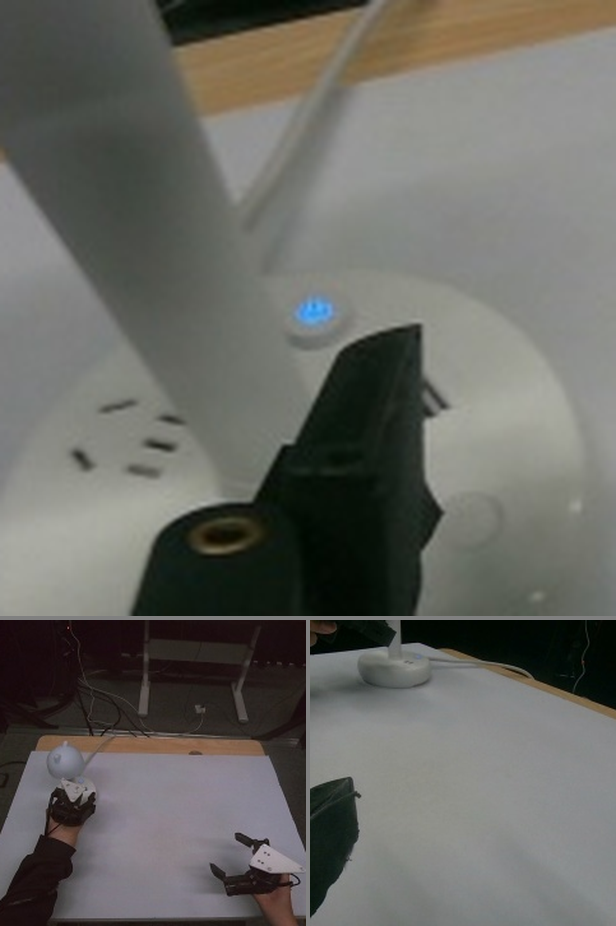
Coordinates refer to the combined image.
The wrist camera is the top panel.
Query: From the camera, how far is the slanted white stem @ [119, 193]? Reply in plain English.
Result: About 11.2 cm from the camera.
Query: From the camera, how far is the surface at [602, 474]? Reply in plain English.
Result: About 17.9 cm from the camera.
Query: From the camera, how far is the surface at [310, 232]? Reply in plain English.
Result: About 26.4 cm from the camera.
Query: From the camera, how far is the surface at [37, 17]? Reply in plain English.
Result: About 9.6 cm from the camera.
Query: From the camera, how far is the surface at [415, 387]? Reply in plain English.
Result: About 10.1 cm from the camera.
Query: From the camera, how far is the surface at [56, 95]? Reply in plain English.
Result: About 10.2 cm from the camera.
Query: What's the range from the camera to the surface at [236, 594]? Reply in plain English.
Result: That's 6.6 cm.
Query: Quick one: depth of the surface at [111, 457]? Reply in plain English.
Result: 17.9 cm, roughly.
